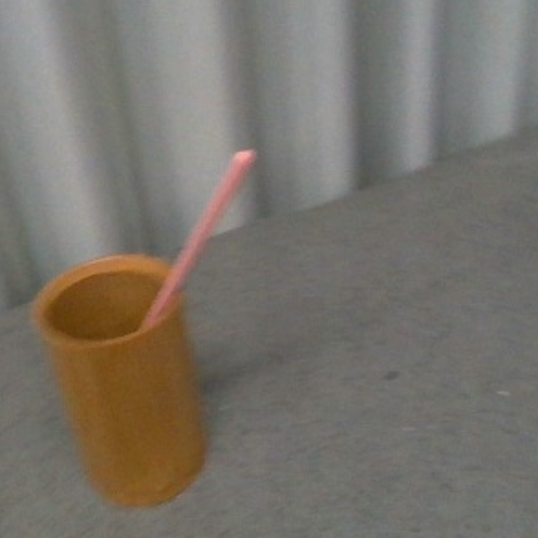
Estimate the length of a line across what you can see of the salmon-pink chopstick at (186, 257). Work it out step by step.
True span ≈ 10.8 cm
Edges: (147, 327), (248, 151)
Apparent span = √((248 - 147)² + (327 - 151)²) = 203 px
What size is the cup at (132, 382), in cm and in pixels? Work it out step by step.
True span ≈ 14.6 cm
Edges: (92, 262), (171, 496)
Apparent span = √((171 - 92)² + (496 - 262)²) = 247 px
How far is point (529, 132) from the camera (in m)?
0.790
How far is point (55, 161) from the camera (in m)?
0.607
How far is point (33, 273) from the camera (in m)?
0.669
